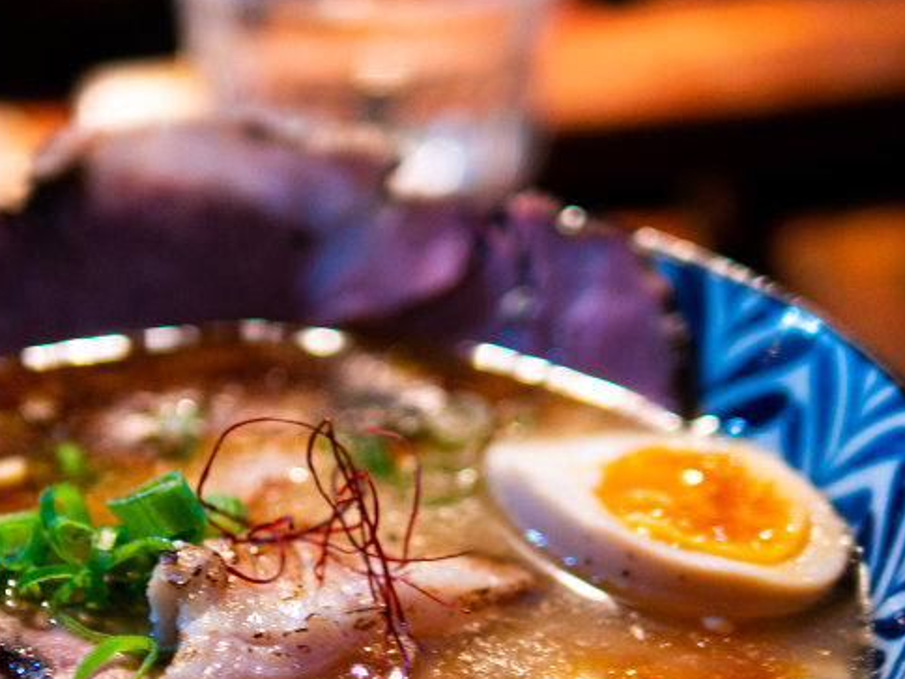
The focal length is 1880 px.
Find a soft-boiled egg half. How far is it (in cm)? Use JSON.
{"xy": [675, 519], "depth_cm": 28.7}
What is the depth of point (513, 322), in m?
0.350
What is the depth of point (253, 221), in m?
0.355
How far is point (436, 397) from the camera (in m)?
0.344
